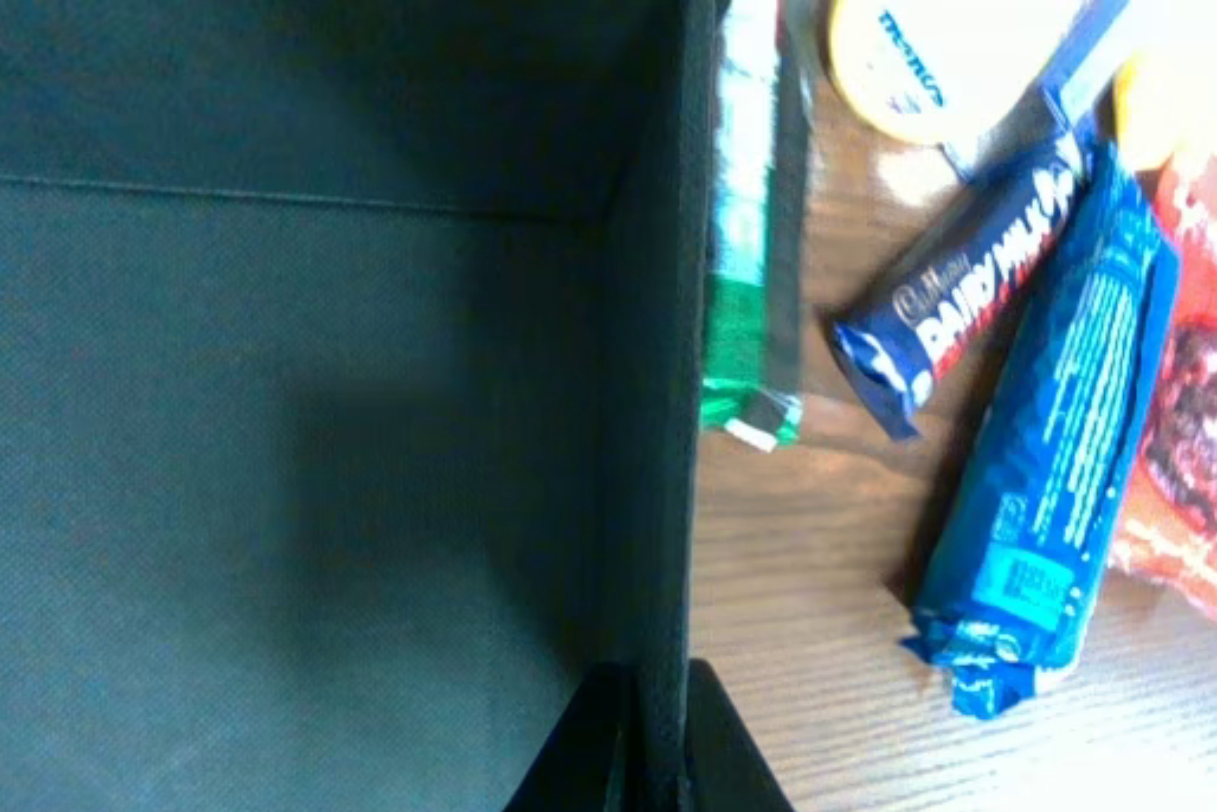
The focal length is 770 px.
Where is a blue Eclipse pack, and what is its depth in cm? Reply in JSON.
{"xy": [1005, 604], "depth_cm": 19.6}
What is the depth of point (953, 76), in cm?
20.0
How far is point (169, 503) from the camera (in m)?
0.144
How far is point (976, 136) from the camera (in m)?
0.238
